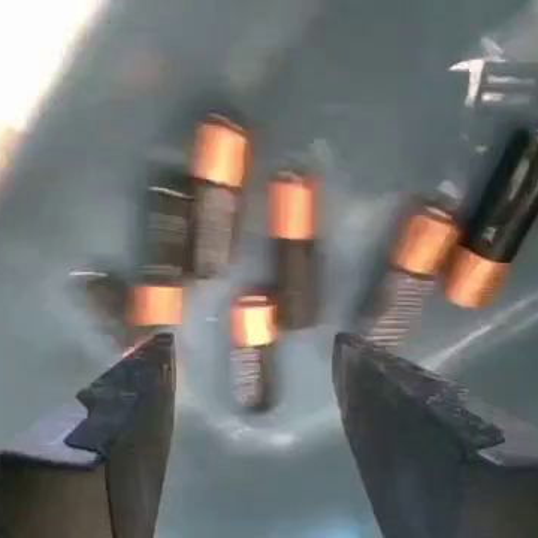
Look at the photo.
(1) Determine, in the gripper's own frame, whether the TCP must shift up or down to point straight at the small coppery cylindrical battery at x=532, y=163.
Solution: up
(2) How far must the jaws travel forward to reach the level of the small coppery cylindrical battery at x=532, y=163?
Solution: about 24 mm
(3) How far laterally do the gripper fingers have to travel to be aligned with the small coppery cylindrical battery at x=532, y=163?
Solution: right 67 mm
